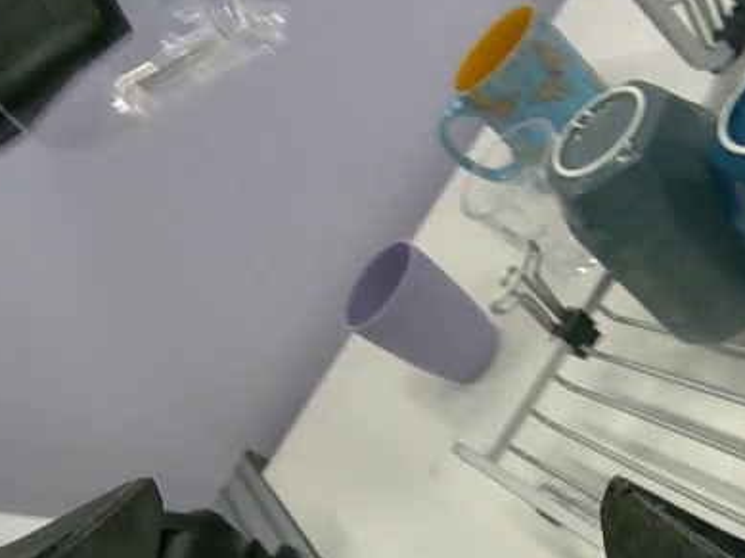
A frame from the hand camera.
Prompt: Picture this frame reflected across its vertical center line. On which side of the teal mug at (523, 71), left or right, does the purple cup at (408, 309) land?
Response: right

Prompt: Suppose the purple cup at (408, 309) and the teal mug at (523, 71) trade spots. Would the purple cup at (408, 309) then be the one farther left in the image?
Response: no

